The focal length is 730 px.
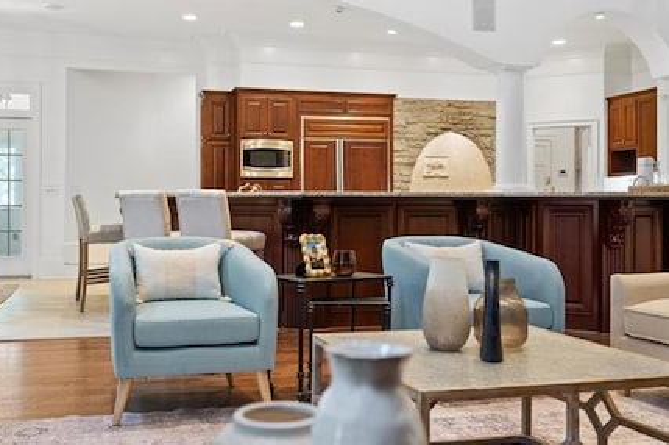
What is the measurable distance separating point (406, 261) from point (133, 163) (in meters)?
7.09

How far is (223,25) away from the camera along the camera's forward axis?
867cm

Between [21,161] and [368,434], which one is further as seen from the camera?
[21,161]

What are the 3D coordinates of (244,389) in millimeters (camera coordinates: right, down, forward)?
(-473, 871, 3826)

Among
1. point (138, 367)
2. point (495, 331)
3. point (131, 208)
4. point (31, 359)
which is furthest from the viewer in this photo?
point (131, 208)

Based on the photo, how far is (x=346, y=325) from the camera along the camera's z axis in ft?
18.2

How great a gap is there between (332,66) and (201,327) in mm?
6992

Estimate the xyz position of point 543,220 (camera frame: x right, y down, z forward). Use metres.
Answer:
(1.62, -0.01, 5.82)

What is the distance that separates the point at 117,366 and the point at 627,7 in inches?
206

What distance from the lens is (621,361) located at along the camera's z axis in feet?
7.95

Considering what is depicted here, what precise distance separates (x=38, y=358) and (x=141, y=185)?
596 centimetres

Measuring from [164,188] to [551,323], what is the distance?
24.5ft

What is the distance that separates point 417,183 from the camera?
32.7 ft

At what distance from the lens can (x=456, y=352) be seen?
254 cm

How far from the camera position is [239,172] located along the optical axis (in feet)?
30.1

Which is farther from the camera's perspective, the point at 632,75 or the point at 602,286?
the point at 632,75

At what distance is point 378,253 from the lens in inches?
226

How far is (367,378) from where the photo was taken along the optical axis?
755 mm

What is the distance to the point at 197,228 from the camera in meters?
5.12

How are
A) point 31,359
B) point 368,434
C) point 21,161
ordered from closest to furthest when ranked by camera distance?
point 368,434 → point 31,359 → point 21,161

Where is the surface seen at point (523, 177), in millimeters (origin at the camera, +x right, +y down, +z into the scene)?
(1543, -373, 6118)

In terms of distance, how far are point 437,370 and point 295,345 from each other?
276cm
